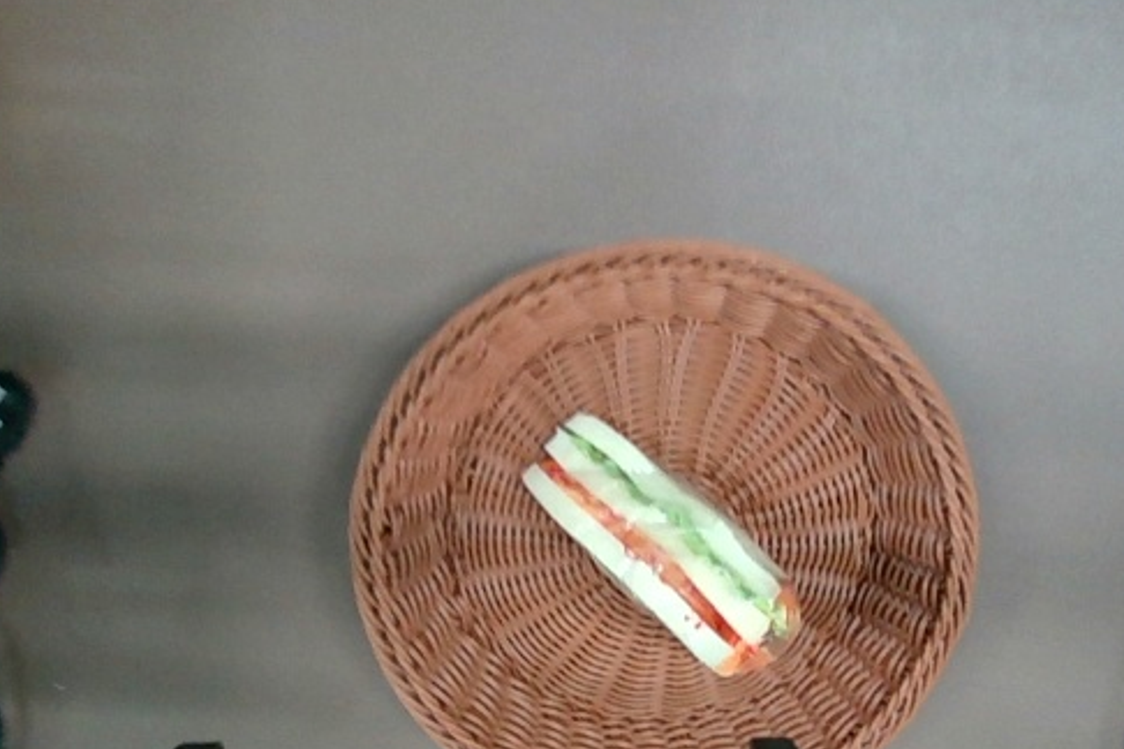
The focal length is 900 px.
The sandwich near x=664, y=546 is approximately 5 cm in width.
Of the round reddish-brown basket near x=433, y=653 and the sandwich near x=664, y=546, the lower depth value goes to the sandwich.
